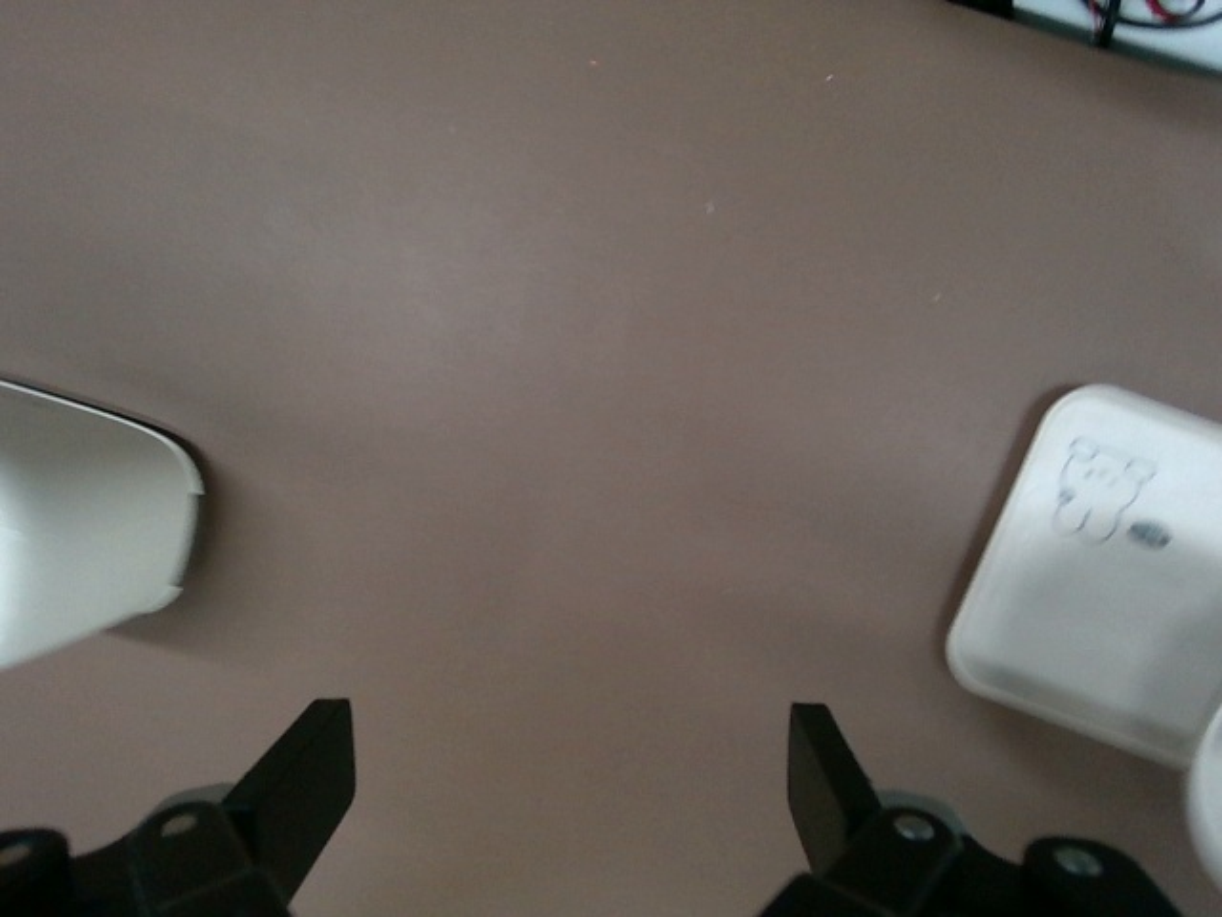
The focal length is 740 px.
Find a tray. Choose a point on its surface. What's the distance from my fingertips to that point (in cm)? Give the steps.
Where the fingertips would meet: at (570, 746), depth ≈ 16.4 cm
Tray: at (1098, 575), depth ≈ 50.4 cm
Ahead = object depth - fingertip depth = 50.4 - 16.4 = 34.0 cm
Right of the fingertips ≈ 34.1 cm
Down from the fingertips ≈ 1.3 cm
Total distance = sqrt(ahead^2 + right^2 + down^2) = sqrt(34.0^2 + 34.1^2 + 1.3^2) = 48.2 cm
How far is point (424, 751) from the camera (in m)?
0.55
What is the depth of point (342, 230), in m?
0.51
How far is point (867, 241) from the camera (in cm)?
49.5
